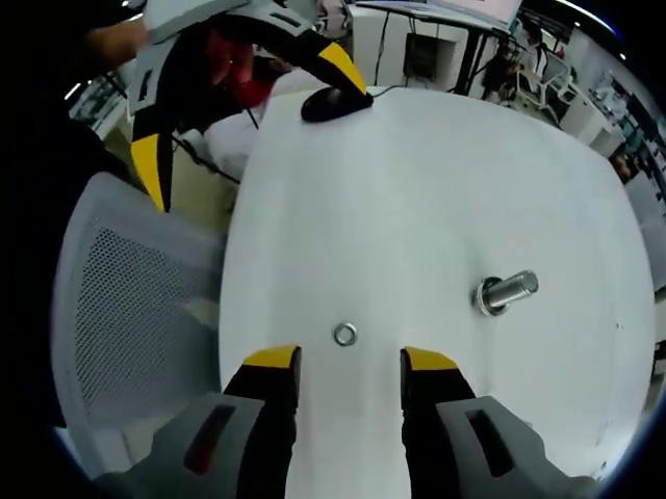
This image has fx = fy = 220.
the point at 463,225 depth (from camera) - 19.8 centimeters
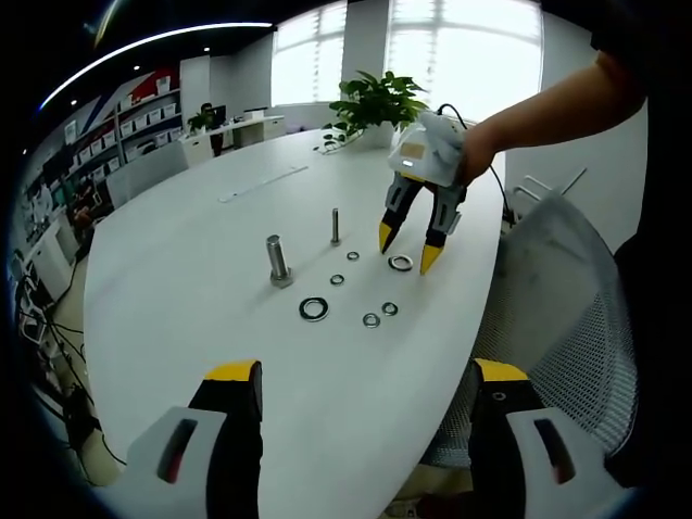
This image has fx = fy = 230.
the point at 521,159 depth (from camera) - 174.6 centimeters
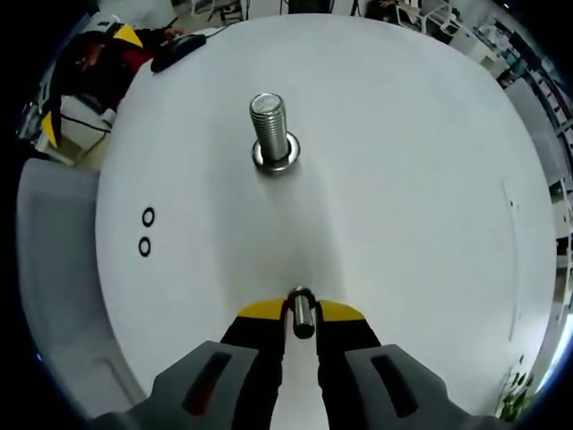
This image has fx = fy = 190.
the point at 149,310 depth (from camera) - 12.7 centimeters
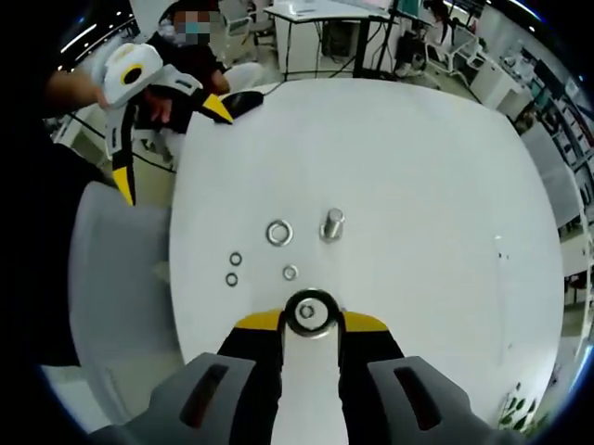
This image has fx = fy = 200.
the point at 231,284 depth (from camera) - 24.1 centimeters
